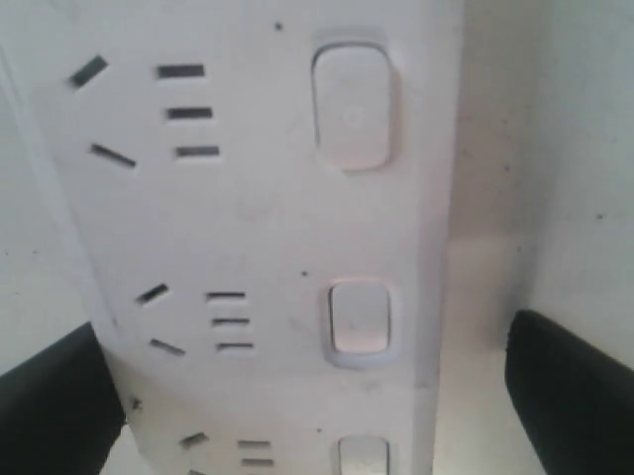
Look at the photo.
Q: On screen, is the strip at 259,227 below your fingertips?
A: no
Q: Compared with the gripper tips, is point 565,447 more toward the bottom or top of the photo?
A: bottom
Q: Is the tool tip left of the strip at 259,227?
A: no
